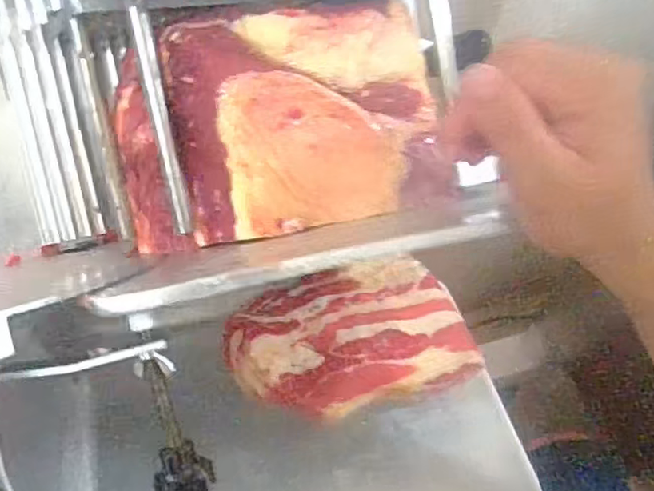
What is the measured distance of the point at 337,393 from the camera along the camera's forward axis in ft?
1.58

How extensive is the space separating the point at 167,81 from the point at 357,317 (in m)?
0.26

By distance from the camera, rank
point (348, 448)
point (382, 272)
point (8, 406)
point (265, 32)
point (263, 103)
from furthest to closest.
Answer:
point (382, 272)
point (348, 448)
point (8, 406)
point (265, 32)
point (263, 103)

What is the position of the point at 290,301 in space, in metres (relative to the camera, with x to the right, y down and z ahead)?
(-0.032, 0.050, 0.521)

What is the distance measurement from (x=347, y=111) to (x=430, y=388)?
0.25 m

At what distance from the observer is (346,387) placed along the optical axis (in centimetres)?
48.1

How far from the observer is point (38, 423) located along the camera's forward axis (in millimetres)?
411

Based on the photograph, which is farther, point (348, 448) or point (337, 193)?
point (348, 448)

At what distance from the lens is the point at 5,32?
0.37m

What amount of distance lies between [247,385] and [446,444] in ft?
0.56

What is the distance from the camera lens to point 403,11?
0.39 m

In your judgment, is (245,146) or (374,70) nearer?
(245,146)

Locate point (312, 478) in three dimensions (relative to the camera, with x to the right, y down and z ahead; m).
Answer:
(-0.012, 0.185, 0.462)

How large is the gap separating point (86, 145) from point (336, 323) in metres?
0.24

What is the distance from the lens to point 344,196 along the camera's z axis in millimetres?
357

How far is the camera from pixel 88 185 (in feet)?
1.31

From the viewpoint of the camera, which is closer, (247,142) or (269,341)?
(247,142)

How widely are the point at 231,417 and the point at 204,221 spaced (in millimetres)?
194

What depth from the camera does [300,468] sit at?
18.30 inches

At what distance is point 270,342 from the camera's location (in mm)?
495

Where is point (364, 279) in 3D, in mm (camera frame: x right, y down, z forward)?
(34, 31, 537)

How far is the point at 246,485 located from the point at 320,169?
0.865 feet

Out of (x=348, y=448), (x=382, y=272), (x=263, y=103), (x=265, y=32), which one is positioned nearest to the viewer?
(x=263, y=103)
